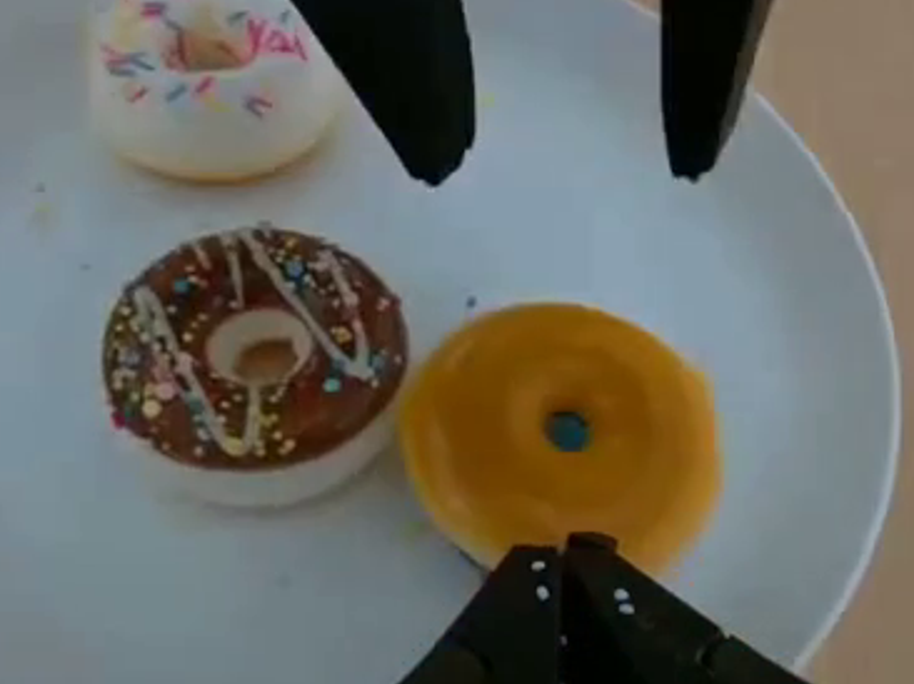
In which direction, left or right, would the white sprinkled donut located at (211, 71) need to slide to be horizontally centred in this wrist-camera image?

right

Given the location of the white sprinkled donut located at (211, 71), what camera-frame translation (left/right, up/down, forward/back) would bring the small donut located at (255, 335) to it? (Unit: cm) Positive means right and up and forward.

(-1.5, 5.2, 2.3)

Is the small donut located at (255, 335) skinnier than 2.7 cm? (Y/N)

N

